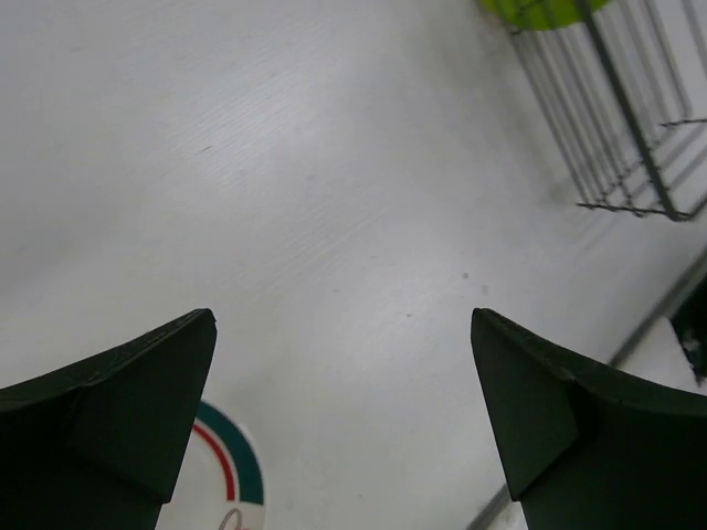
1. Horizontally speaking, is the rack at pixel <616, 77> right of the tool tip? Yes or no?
Yes.
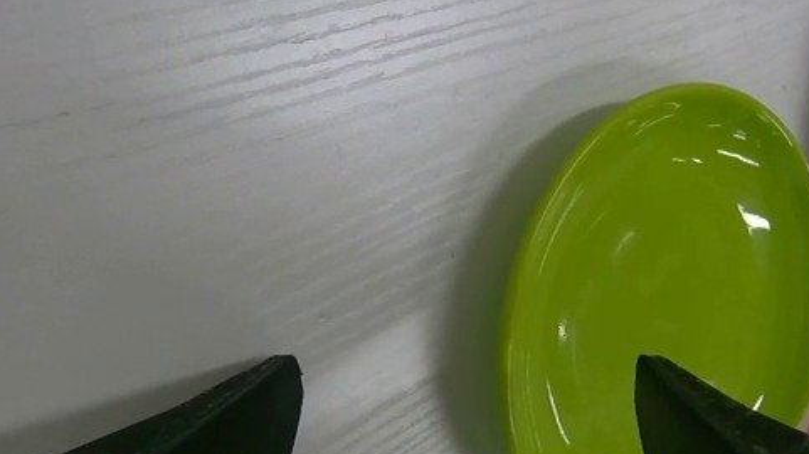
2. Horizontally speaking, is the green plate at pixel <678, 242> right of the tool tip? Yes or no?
Yes.
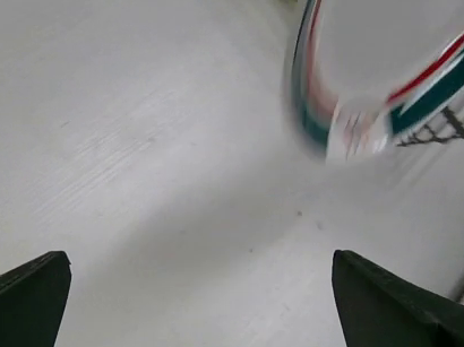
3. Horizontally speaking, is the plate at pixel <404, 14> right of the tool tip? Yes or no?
Yes.
